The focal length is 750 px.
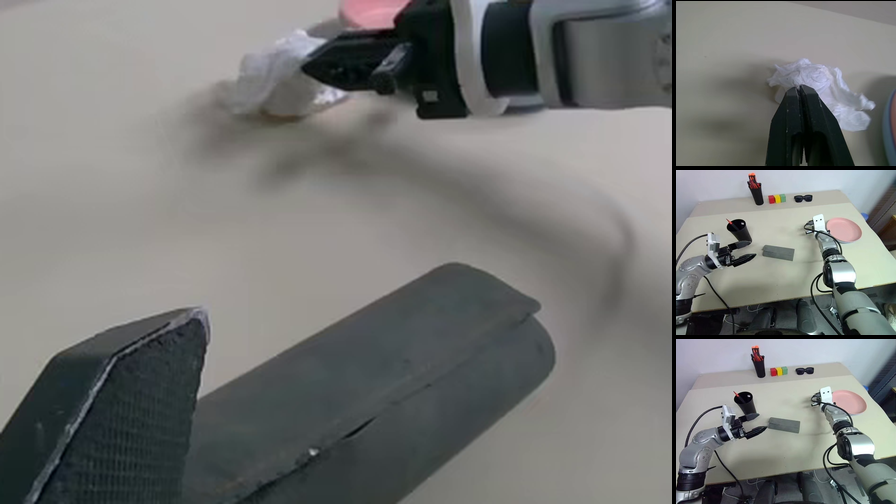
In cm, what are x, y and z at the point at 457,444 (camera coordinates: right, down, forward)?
(4.1, 6.4, 24.5)

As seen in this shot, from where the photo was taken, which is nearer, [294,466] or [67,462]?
[67,462]

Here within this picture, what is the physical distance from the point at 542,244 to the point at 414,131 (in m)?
0.133

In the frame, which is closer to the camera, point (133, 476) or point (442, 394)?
point (133, 476)

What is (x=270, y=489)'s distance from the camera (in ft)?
0.634

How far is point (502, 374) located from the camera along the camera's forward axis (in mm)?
256

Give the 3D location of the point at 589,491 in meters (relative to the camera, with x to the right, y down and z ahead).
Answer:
(0.089, 0.084, 0.251)

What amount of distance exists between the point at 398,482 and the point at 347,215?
0.596 feet

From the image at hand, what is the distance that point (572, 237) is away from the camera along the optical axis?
38.6 centimetres

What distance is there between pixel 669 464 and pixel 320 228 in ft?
0.626

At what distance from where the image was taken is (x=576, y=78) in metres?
0.354

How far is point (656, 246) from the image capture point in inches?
15.27

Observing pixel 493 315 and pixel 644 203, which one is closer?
pixel 493 315

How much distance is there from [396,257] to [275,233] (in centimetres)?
5.9

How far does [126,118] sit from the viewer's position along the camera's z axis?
44.5 cm

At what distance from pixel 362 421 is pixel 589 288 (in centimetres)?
17.9

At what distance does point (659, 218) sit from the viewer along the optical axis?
415 millimetres

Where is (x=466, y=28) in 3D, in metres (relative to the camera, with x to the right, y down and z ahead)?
(0.065, -0.109, 0.364)

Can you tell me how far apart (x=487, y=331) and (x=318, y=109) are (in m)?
0.255

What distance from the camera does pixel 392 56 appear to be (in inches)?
15.19

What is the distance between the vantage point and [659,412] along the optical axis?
11.25 inches

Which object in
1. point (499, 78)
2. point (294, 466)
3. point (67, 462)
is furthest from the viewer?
point (499, 78)

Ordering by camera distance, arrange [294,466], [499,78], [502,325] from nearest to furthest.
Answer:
[294,466]
[502,325]
[499,78]
